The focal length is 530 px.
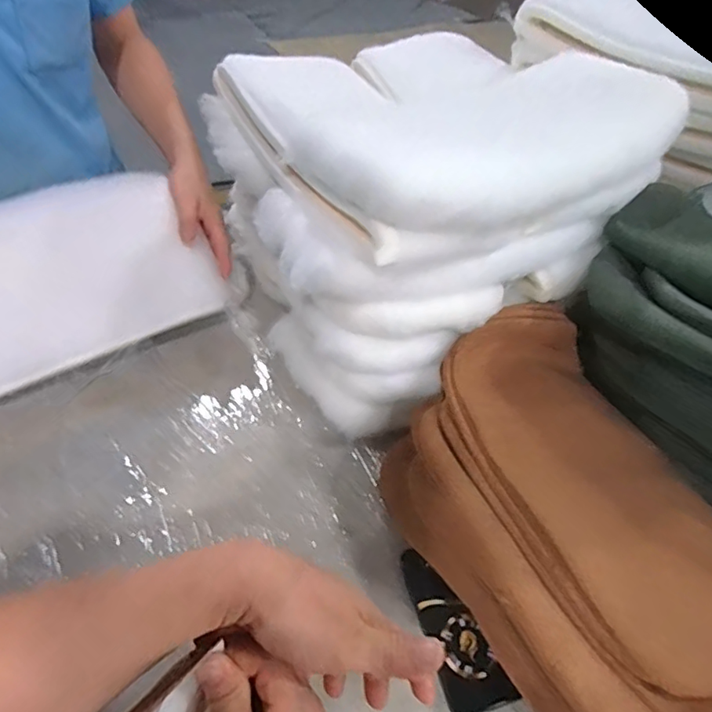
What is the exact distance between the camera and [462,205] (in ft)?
1.564

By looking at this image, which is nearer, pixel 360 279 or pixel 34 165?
pixel 360 279

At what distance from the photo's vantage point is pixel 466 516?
0.534m

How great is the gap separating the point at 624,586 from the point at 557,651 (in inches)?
4.47

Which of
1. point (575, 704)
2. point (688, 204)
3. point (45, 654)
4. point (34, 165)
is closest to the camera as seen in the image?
point (45, 654)

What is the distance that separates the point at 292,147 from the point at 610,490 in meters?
0.515

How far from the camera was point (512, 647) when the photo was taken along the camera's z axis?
19.70 inches

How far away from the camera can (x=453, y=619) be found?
0.552 m

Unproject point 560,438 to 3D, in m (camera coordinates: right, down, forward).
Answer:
(0.243, 0.099, 0.631)

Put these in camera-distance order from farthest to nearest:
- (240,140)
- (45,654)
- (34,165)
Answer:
(34,165), (240,140), (45,654)

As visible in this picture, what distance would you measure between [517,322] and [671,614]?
33.3cm

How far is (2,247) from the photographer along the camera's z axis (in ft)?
2.094

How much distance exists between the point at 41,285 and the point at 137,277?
4.37 inches

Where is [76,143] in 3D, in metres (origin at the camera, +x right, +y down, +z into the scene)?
(-0.407, -0.310, 0.770)

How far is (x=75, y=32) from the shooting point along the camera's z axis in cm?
66.5

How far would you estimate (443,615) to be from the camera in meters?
0.555

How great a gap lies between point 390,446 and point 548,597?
0.261m

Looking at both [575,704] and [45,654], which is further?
[575,704]

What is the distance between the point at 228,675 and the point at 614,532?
423mm

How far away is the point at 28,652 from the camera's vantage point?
27.7cm

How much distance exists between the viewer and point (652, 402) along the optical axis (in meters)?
0.608

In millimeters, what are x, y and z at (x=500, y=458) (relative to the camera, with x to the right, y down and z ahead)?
(165, 117, 605)

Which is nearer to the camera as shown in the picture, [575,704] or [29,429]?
[575,704]
